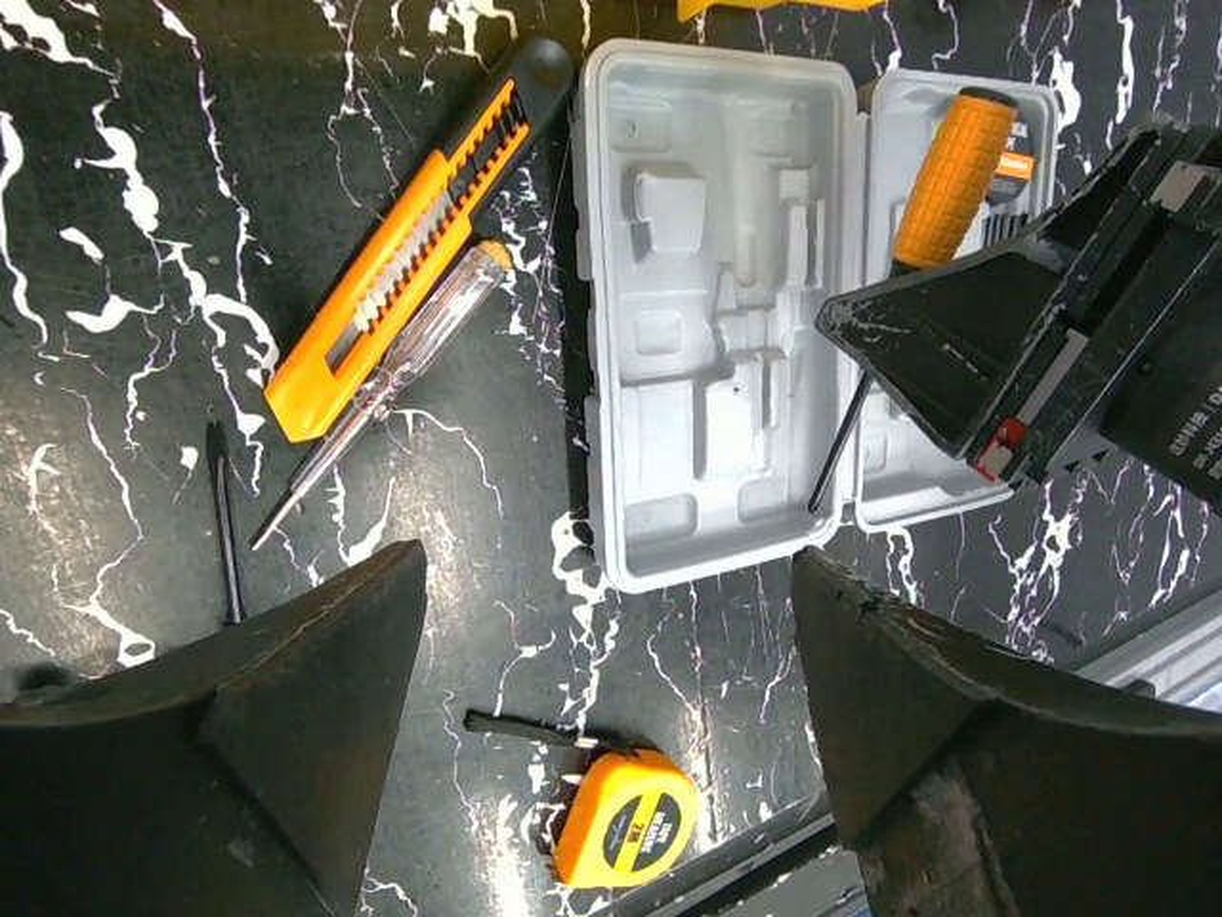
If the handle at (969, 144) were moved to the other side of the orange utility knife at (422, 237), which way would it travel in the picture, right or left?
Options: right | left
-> left
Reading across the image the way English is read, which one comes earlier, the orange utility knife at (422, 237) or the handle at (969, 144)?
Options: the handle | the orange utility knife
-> the orange utility knife
